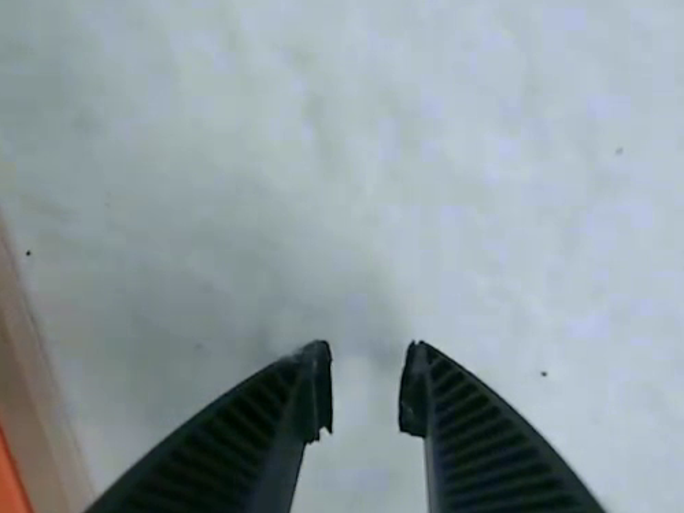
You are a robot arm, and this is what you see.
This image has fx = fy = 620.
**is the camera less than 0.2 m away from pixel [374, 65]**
Yes

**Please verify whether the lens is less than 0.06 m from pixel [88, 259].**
No

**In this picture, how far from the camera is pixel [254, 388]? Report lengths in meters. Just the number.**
0.107

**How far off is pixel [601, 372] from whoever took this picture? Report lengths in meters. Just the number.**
0.129

